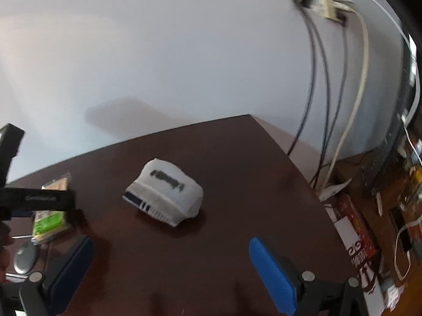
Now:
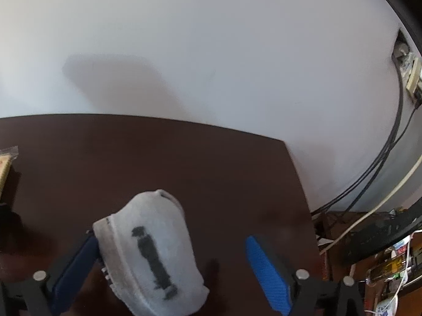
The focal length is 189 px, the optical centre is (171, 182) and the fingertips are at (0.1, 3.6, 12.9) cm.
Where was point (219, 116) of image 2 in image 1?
[195, 114]
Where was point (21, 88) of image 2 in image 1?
[62, 139]
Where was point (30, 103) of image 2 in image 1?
[72, 148]
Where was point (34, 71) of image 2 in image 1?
[68, 124]
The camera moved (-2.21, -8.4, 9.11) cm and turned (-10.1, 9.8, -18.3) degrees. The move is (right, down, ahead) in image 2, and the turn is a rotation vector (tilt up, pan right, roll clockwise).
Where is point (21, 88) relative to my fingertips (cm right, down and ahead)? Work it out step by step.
Same point in image 1: (62, 139)
Lens distortion: too large to triangulate
Depth ≈ 16.7 cm
Right of the camera ≈ -19.8 cm
Down from the camera ≈ -12.5 cm
Offset = (right, down, depth) − fingertips = (-19.8, -12.5, 16.7) − (0.1, 3.6, 12.9) = (-19.9, -16.1, 3.8) cm
Between the fingers? no
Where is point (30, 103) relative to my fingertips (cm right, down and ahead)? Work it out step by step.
Same point in image 1: (72, 148)
Lens distortion: too large to triangulate
Depth ≈ 19.0 cm
Right of the camera ≈ -19.5 cm
Down from the camera ≈ -11.0 cm
Offset = (right, down, depth) − fingertips = (-19.5, -11.0, 19.0) − (0.1, 3.6, 12.9) = (-19.6, -14.6, 6.1) cm
Between the fingers? no
